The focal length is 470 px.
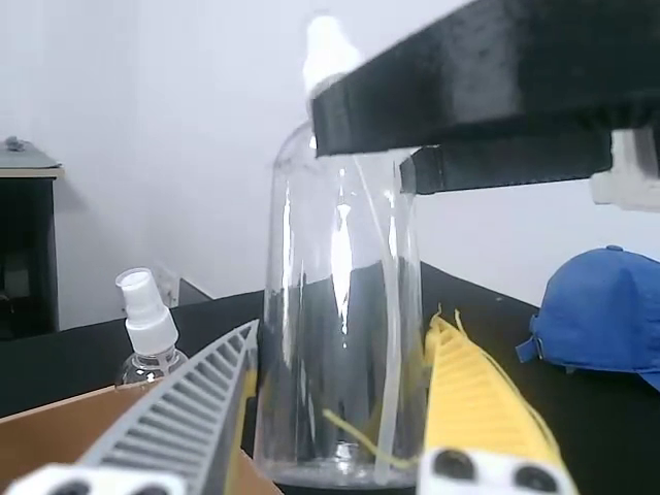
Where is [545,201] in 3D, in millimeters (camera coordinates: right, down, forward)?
(336, -61, 697)

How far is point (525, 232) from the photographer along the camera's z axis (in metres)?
0.727

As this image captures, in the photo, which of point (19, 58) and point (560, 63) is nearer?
point (560, 63)

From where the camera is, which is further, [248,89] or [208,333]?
[248,89]

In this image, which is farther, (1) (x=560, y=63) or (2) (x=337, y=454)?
(2) (x=337, y=454)

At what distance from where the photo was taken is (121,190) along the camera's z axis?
61.94 inches

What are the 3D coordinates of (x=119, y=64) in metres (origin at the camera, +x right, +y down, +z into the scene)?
(-0.596, -0.534, 1.412)

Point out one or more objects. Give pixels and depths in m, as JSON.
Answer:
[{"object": "blue cap", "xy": [602, 309], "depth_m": 0.468}]

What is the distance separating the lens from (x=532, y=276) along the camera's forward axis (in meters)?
0.727

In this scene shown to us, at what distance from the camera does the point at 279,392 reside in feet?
0.382

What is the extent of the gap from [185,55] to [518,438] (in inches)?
53.29

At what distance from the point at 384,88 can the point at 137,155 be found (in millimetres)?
1600

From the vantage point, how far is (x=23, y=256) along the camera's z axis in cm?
144.9

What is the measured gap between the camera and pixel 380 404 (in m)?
0.110

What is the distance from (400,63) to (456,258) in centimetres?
79.6

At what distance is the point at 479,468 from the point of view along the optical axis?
2.89 inches

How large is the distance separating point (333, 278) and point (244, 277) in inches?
45.43

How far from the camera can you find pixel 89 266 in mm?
1678
